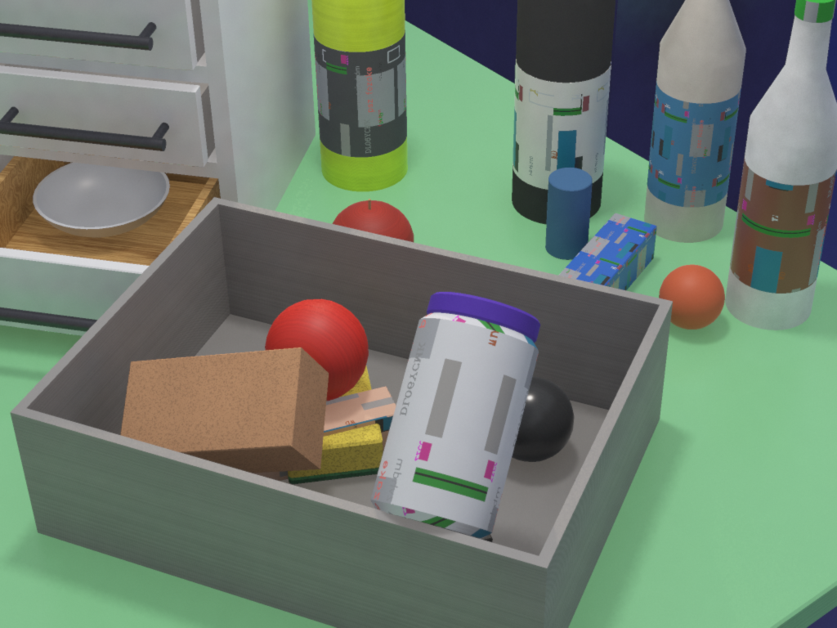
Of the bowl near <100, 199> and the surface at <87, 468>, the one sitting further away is the bowl near <100, 199>.
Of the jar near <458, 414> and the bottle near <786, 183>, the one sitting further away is the bottle.
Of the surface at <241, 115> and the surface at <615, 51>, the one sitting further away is the surface at <615, 51>.
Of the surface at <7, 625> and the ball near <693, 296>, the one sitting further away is the ball near <693, 296>.
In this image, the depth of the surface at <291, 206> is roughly 1.51 metres.
